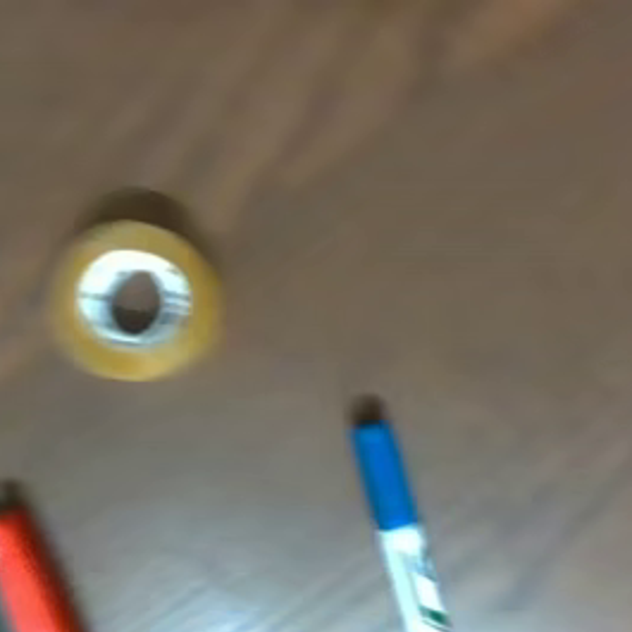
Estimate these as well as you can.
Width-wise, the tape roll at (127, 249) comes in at 5.8 cm.
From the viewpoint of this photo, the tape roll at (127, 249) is 26.7 cm away.
